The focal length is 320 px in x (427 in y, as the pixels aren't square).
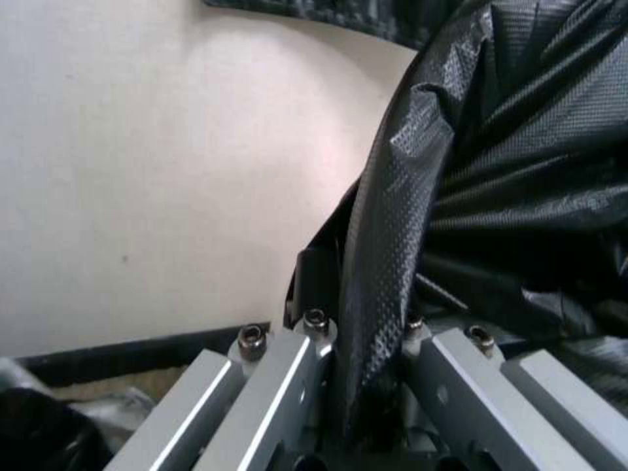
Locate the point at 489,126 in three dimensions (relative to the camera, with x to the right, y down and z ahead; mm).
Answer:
(77, -36, 140)

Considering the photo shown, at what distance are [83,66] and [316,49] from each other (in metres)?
0.199

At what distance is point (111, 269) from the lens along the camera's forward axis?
363 mm

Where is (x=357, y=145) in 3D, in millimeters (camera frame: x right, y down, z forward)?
(51, -80, 385)

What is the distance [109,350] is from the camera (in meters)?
0.421

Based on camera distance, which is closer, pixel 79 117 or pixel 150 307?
pixel 79 117

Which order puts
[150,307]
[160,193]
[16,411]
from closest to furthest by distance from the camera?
[16,411] < [160,193] < [150,307]

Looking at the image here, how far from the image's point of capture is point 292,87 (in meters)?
0.321

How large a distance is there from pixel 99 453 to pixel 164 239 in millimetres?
172

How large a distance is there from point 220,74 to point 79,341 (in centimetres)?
32.0

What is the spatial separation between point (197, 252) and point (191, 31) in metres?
0.195

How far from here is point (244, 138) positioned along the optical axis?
1.093 feet

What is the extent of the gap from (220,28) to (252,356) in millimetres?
247

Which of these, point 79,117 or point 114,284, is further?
point 114,284

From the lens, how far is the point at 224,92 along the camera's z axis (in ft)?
0.991

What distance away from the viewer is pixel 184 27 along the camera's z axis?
264 millimetres

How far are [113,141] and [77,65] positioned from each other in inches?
2.13

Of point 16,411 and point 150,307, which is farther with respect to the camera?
point 150,307

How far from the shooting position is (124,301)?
392 mm

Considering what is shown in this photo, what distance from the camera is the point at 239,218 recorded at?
0.384 m

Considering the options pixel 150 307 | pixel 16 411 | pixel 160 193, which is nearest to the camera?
pixel 16 411

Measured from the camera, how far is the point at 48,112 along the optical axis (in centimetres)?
26.4

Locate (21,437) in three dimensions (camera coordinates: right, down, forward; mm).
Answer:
(-257, 134, 278)
